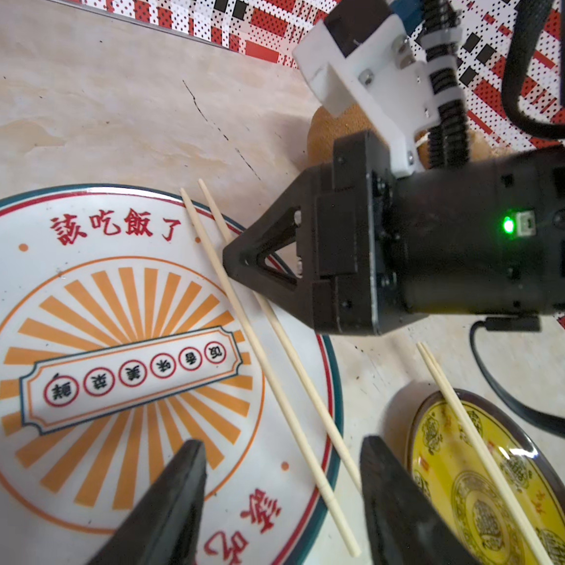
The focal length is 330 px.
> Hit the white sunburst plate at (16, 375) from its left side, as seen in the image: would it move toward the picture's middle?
yes
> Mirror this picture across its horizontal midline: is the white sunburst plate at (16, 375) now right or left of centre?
left
